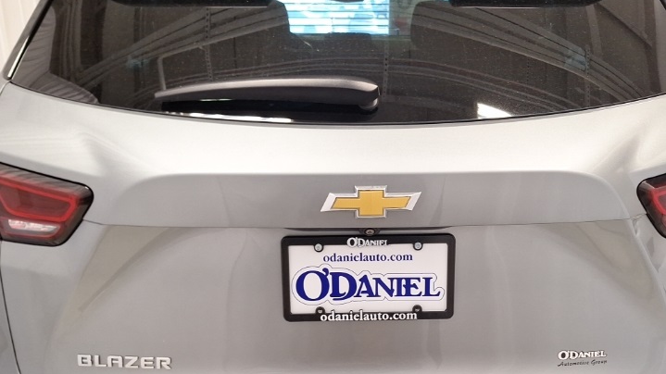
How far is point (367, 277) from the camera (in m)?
1.127
